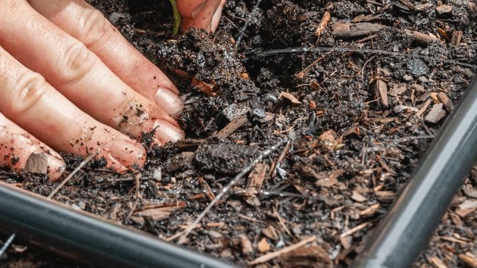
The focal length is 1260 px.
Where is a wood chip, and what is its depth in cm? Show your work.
Location: (282, 251)
Opposite edges: (249, 265), (315, 237)
Size in the image = √((315 - 249)² + (265 - 237)²) = 72 px
True size ≈ 2.6 cm
Distance = focal length × true size / size in the image = 1260 × 2.6 / 72 = 45.5 cm
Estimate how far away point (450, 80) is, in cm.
52.6
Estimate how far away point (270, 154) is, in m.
0.501
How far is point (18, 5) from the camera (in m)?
0.536
